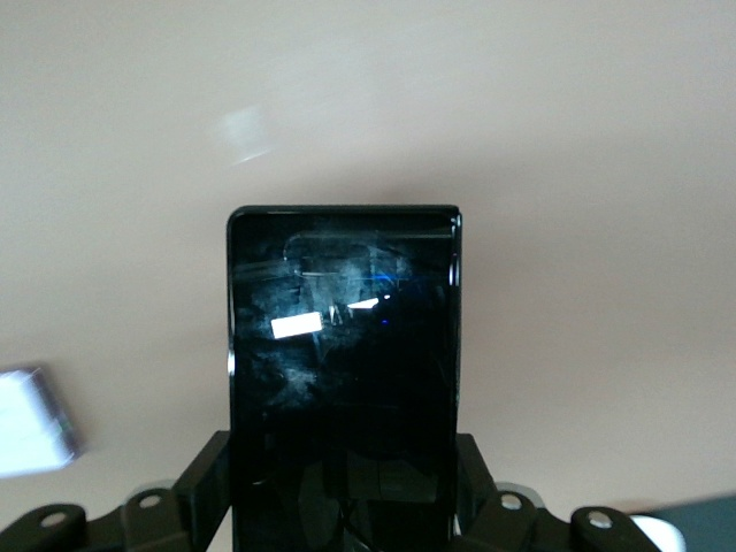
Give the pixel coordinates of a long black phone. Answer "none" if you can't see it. column 342, row 367
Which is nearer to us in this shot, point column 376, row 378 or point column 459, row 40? Point column 376, row 378.
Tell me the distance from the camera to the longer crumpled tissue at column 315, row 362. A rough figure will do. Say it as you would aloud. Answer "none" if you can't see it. none
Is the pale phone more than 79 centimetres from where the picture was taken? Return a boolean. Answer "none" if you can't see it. False
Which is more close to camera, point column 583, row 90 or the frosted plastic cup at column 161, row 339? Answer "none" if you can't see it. none
